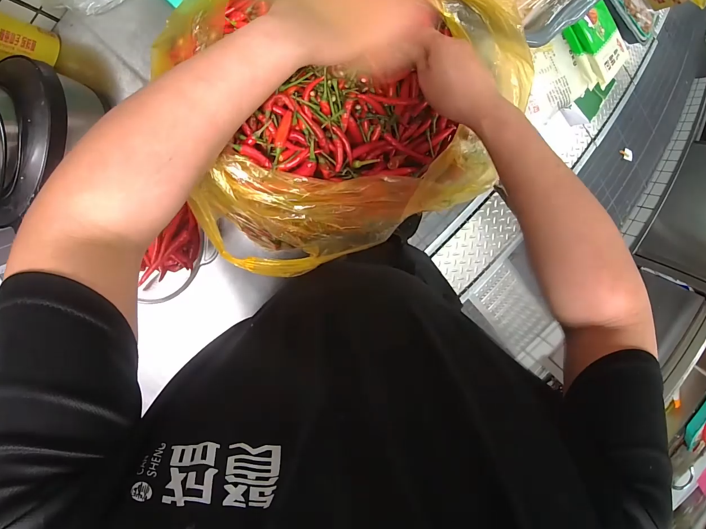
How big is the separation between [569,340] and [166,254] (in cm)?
45.2

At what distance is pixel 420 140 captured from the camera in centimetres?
41.1

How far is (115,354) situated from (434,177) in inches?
12.30

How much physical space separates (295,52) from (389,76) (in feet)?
0.46

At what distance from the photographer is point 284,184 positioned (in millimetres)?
331

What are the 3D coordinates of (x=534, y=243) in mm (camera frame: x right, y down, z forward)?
(170, -18, 291)

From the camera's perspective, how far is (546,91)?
0.72 m

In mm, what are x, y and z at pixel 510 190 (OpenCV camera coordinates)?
(152, -68, 301)

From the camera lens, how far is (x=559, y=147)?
1.24 m

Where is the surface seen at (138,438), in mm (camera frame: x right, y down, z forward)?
(-113, 97, 143)

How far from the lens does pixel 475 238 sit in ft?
4.29

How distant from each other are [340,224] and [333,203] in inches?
0.95

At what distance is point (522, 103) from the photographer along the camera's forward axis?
1.047 ft

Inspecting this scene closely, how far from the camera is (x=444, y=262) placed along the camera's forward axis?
51.54 inches

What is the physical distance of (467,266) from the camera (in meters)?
1.33

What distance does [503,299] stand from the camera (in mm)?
1433
